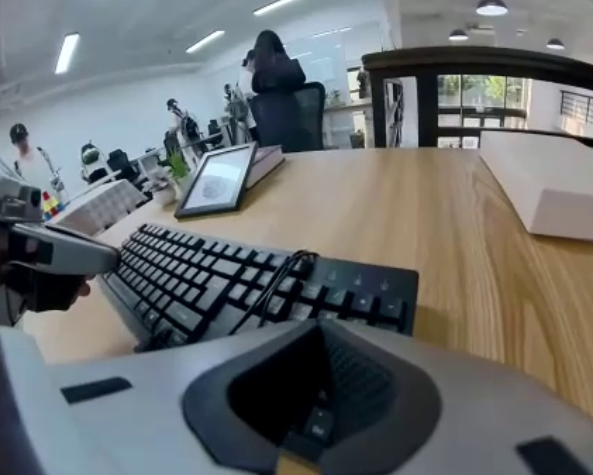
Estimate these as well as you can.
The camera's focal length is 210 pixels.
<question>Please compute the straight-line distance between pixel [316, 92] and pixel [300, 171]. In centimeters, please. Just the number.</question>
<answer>96.3</answer>
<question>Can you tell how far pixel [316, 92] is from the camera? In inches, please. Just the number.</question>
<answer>43.8</answer>
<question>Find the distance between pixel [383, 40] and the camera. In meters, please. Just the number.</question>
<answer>3.073</answer>
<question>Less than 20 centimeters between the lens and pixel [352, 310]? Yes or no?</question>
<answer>Yes.</answer>
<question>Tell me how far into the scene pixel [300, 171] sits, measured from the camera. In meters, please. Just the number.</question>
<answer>0.488</answer>
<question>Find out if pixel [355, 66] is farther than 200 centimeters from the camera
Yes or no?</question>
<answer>Yes.</answer>
